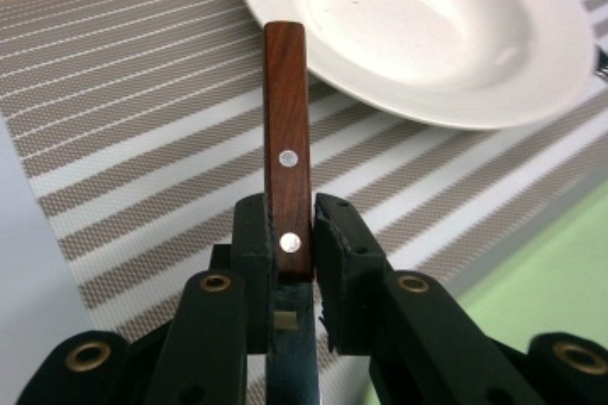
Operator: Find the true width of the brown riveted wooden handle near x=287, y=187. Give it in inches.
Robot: 0.5 inches.
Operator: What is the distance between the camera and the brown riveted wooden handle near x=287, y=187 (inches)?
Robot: 3.8 inches.
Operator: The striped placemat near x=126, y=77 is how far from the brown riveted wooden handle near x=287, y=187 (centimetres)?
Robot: 14.3 centimetres.
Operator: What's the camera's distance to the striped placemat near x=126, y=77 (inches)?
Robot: 7.8 inches.
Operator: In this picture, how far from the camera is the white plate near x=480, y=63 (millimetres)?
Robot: 221 millimetres.
